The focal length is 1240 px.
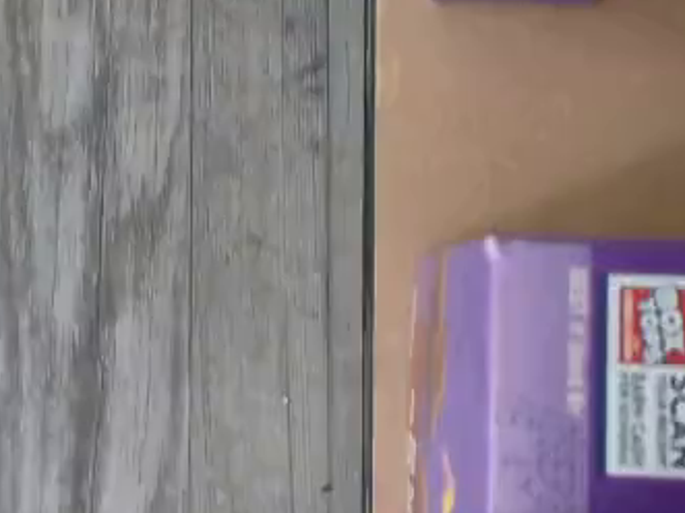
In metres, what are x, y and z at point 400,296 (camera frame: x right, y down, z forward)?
(0.017, 0.012, 0.356)

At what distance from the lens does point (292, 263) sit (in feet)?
1.396

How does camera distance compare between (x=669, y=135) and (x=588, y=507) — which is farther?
(x=669, y=135)

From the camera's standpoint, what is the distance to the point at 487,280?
15.9cm

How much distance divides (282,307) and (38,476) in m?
0.099

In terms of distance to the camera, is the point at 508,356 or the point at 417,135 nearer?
the point at 508,356

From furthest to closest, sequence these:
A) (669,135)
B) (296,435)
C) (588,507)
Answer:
(296,435)
(669,135)
(588,507)

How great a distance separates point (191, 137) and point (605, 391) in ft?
0.955

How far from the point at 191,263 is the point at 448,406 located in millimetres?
226

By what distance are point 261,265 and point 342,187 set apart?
0.126ft

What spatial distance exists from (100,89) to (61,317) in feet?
0.257

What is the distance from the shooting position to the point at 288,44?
42.6cm

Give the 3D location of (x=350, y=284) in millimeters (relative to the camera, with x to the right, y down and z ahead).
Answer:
(3, 10, 426)

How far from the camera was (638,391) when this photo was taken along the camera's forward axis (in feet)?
0.502

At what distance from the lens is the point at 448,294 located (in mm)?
221

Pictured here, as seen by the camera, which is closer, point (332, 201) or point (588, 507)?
point (588, 507)

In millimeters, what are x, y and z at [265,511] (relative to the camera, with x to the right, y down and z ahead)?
(-26, 86, 425)

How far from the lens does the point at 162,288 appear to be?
0.426 m

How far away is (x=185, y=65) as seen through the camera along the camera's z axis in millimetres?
426

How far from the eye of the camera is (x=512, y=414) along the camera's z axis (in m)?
0.155

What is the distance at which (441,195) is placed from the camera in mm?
357

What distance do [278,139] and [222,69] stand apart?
31mm

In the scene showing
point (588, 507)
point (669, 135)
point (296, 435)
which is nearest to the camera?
point (588, 507)
